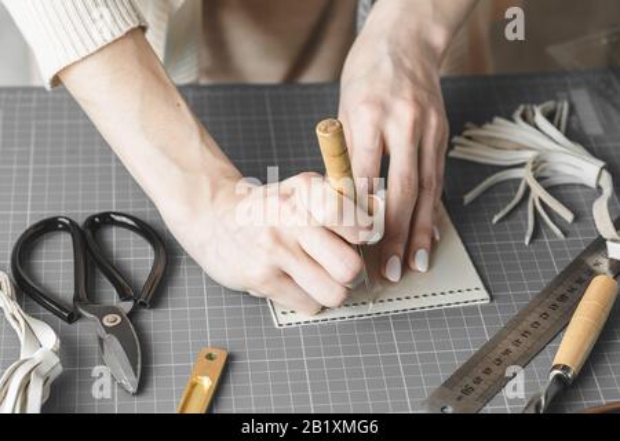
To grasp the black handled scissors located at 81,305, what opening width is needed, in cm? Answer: approximately 8.3cm
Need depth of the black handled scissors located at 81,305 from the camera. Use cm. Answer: approximately 104.7cm
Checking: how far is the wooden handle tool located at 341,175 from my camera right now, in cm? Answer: approximately 98.0cm
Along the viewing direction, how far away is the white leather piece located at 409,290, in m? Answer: approximately 1.082m
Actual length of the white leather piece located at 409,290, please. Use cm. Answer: approximately 13.5cm
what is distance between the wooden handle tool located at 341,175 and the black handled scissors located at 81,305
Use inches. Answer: approximately 7.7in
